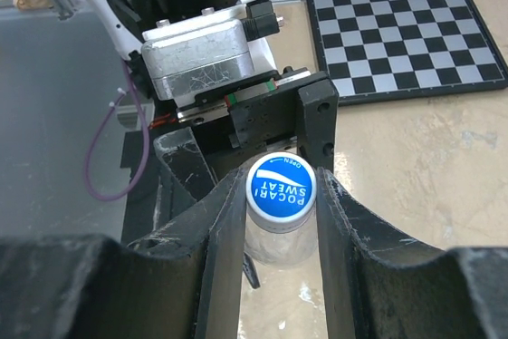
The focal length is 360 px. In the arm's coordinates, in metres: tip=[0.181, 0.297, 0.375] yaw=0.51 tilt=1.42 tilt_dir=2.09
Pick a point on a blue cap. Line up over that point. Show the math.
Blue cap: at (279, 191)
Going straight down, the gripper lands at: (282, 177)
Gap right in the picture ~ -0.001 m
Gap up in the picture ~ -0.010 m
Picture right, in the arm's axes = (cos(yaw), sin(yaw)) = (cos(0.51), sin(0.51)) = (0.873, 0.488)
Picture up, in the arm's axes = (-sin(yaw), cos(yaw)) = (-0.488, 0.873)
Move = gap right * picture right + gap up * picture up = -0.001 * (0.873, 0.488) + (-0.010) * (-0.488, 0.873) = (0.004, -0.009) m
New position = tip + move = (0.181, 0.297) + (0.004, -0.009) = (0.185, 0.288) m
Distance to move = sqrt(0.004**2 + (-0.009)**2) = 0.010 m
Lined up already (within 0.02 m)? 0.010 < 0.02, so yes
